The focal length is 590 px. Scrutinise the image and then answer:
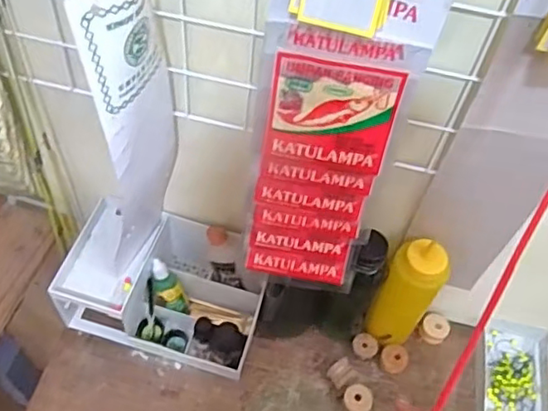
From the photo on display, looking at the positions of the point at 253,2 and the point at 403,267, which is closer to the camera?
the point at 253,2

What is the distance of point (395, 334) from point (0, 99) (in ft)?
1.667

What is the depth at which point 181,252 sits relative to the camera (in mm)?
777

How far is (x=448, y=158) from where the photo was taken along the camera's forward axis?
20.60 inches

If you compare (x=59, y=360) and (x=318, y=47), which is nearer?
(x=318, y=47)

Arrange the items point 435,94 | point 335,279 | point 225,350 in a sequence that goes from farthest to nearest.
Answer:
point 225,350 → point 335,279 → point 435,94

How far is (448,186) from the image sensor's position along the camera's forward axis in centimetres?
55.5

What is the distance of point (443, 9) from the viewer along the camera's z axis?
0.396m

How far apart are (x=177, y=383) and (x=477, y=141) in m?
0.447

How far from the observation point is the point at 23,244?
0.703 m

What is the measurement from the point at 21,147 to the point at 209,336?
0.297 m

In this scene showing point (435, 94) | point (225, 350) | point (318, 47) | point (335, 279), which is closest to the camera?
point (318, 47)

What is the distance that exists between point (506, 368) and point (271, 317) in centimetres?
30.0

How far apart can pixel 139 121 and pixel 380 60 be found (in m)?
0.202

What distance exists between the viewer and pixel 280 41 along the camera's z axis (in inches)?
17.19

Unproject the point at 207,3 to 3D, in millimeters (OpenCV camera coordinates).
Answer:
(-53, -162, 474)

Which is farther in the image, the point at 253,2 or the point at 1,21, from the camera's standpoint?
the point at 1,21

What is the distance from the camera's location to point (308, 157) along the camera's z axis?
499mm

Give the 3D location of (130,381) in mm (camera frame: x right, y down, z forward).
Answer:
(-170, 209, 701)

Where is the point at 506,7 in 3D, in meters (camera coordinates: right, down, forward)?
(0.161, -0.138, 0.412)

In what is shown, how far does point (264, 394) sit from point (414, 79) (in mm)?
429

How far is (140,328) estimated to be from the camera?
2.386 ft

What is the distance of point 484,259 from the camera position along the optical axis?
0.664m
